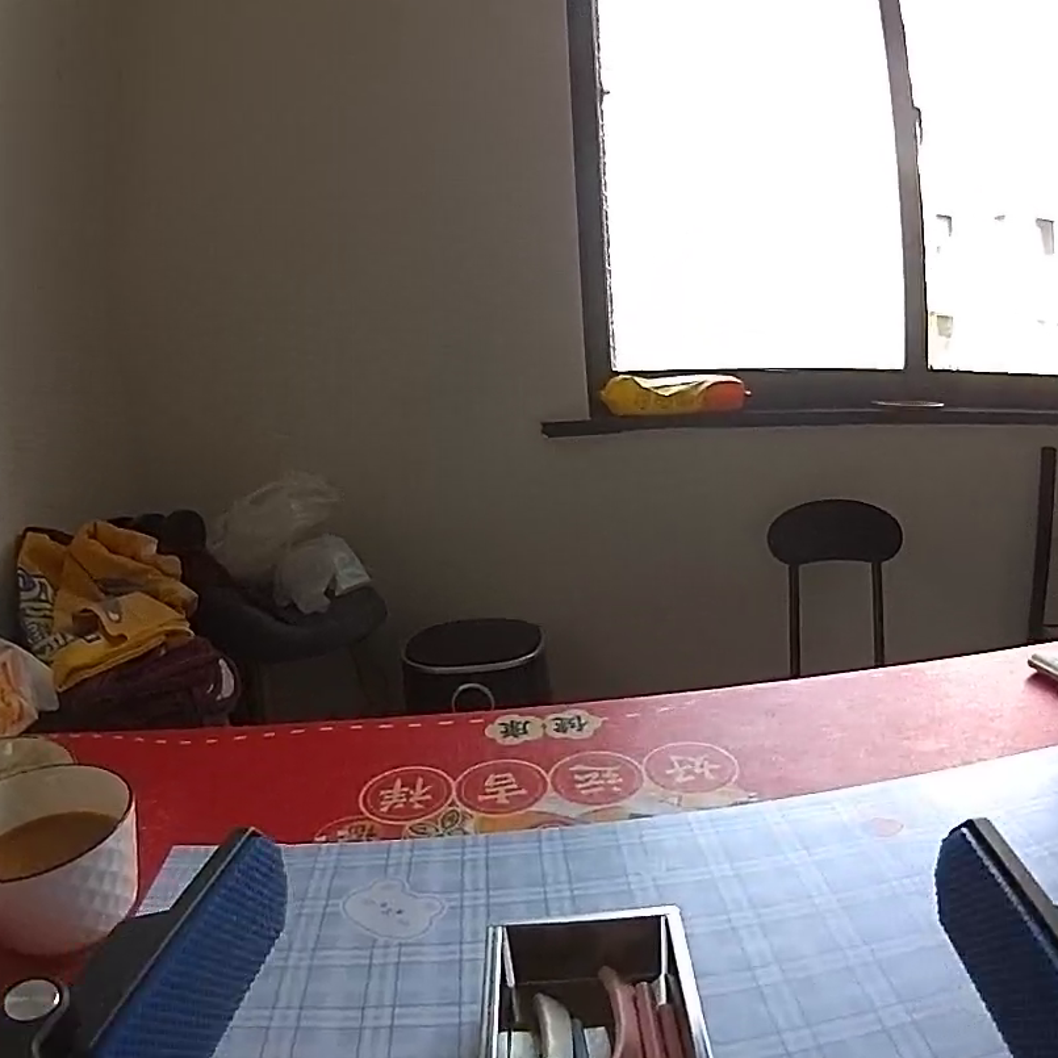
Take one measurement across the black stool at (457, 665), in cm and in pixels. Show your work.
Real size: about 21.9 cm
Edge pixels: (403, 669), (544, 659)
Size in the image = sqrt((544 - 403)^2 + (669 - 659)^2) = 141 px
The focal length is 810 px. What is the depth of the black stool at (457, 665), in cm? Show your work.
Distance from the camera = focal length * real size / size in the image = 810 * 21.9 / 141 = 125.8 cm
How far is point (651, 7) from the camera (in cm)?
129.2
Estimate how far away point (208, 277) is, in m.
1.197
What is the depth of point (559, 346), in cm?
132.7
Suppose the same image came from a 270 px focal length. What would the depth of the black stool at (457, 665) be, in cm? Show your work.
Distance from the camera = focal length * real size / size in the image = 270 * 21.9 / 141 = 41.9 cm
